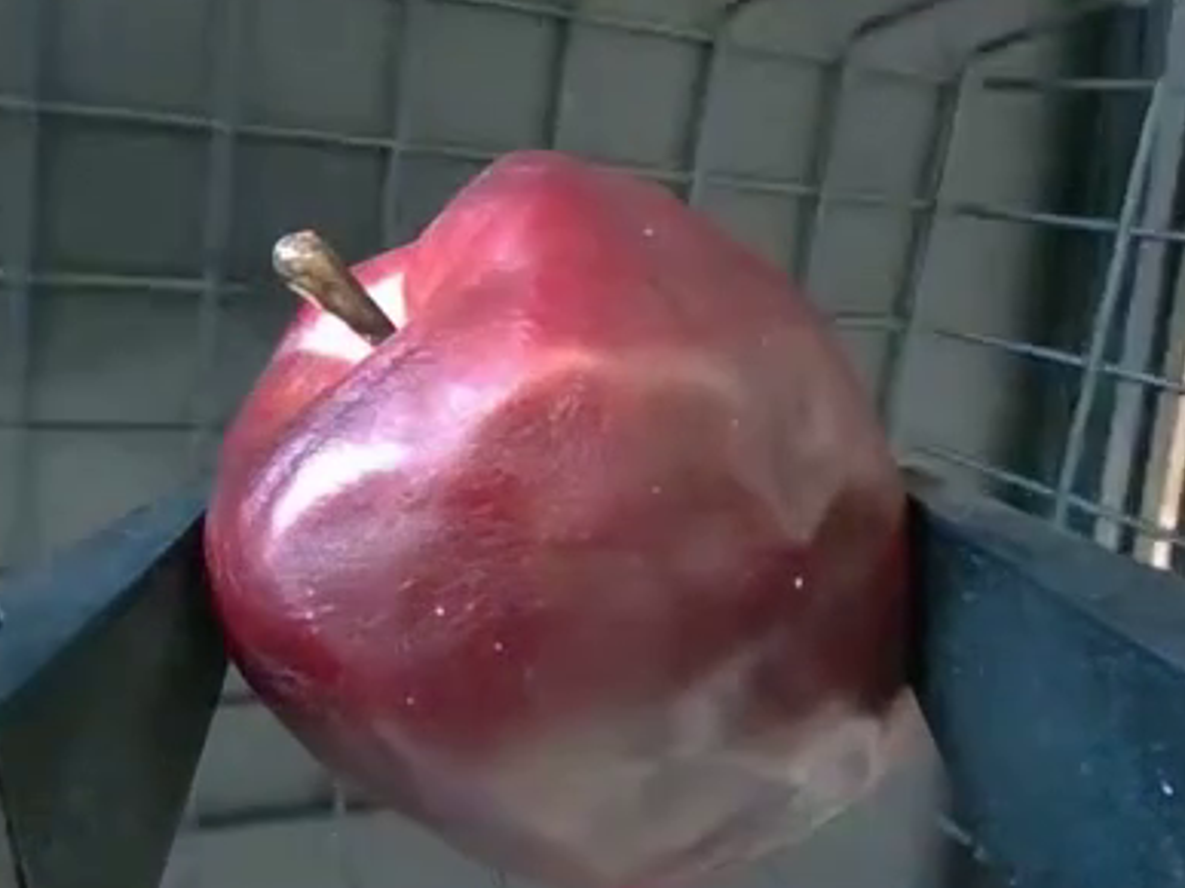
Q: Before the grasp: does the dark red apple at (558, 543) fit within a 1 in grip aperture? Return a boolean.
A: false
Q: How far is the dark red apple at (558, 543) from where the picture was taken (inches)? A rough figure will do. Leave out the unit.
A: 3
